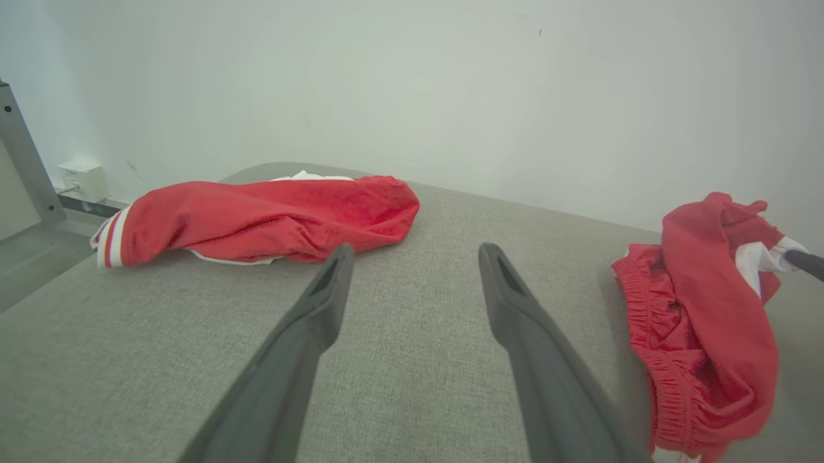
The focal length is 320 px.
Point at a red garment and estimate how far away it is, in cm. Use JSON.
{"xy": [253, 222], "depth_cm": 23.3}
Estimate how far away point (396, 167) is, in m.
0.66
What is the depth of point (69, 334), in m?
0.20
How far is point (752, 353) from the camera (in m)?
0.19
